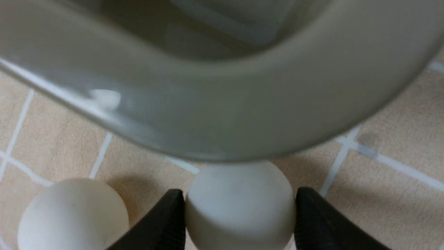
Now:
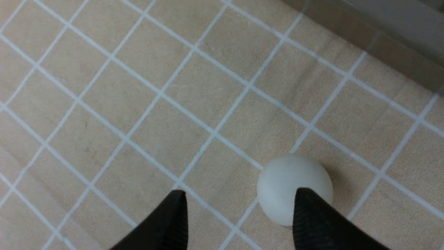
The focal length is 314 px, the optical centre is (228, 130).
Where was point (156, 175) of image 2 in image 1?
out of view
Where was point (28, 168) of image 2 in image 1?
out of view
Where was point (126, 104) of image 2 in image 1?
out of view
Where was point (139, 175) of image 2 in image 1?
out of view
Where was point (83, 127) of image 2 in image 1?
out of view
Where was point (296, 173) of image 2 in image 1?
[46, 217]
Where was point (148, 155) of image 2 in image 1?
out of view
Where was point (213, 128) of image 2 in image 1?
[4, 151]
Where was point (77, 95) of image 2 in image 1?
out of view
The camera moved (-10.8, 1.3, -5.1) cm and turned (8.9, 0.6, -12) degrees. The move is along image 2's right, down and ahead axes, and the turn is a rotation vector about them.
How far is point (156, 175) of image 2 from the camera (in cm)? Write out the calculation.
In image 1: out of view, so can't triangulate
Depth ~ 20.9 cm
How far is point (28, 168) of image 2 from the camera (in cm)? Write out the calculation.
In image 1: out of view, so can't triangulate
Depth ~ 22.7 cm
